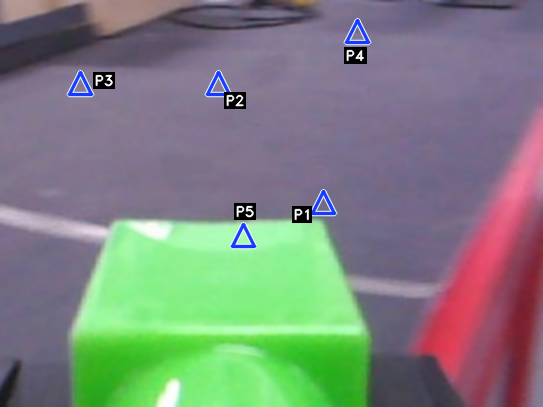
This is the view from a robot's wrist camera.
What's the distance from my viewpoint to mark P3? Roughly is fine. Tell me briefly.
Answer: Close to 1.4 metres.
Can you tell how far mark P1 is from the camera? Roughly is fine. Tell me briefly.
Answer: Close to 0.9 metres.
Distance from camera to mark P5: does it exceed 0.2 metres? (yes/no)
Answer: No.
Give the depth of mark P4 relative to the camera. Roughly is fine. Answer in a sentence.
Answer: Mark P4 sits about 1.8 metres away.
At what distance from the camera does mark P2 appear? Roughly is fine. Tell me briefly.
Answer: Close to 1.4 metres.
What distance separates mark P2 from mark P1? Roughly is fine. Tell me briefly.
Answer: Best guess: 0.5 metres.
